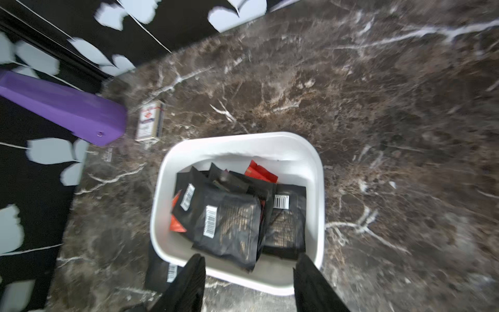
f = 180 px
Do your fingertips sit right of the black tea bag at (x=284, y=235)? Yes or no?
no
Does going left move the gripper away from the white storage box at (x=283, y=152)? Yes or no?
yes
Toward the black tea bag at (x=284, y=235) in the image: is the white storage box at (x=283, y=152) moved up or down?
down
